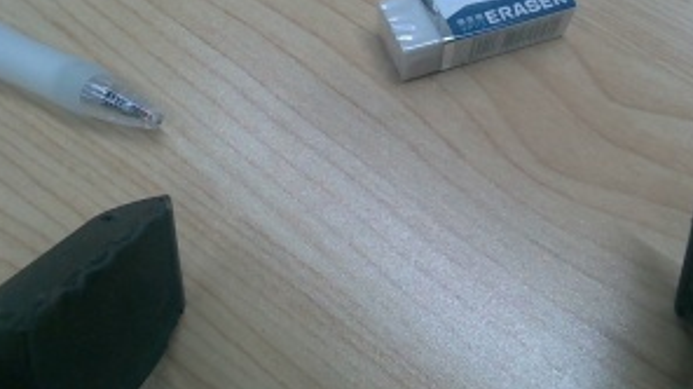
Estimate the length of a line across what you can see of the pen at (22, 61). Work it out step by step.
Physical span ~ 1.1 cm
Opposite edges: (12, 85), (32, 40)
Apparent span = sqrt((32 - 12)**2 + (85 - 40)**2) = 49 px
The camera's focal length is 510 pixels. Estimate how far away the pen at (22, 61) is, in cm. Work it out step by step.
Depth = focal length * physical span / apparent span = 510 * 1.1 / 49 = 11.4 cm
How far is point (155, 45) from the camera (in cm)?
12.5
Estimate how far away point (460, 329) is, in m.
0.095
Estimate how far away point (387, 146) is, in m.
0.112
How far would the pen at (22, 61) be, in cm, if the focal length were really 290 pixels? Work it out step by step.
Depth = focal length * physical span / apparent span = 290 * 1.1 / 49 = 6.5 cm
